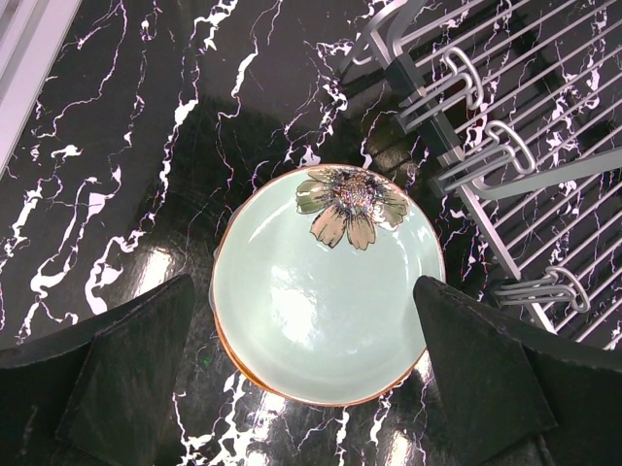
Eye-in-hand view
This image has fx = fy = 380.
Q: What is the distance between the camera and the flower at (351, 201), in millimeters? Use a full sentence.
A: The estimated depth of the flower at (351, 201) from the camera is 330 mm.
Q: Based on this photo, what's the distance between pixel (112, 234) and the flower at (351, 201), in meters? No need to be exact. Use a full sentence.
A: The vector from pixel (112, 234) to the flower at (351, 201) has a length of 0.21 m.
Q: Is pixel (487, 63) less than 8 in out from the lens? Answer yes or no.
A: no
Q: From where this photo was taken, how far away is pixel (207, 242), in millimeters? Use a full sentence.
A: Pixel (207, 242) appears at a camera distance of 336 mm.
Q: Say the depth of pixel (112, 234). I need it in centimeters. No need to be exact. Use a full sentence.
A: Pixel (112, 234) has a depth from the camera of 32 cm.
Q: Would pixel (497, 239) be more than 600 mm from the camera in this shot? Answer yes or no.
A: no
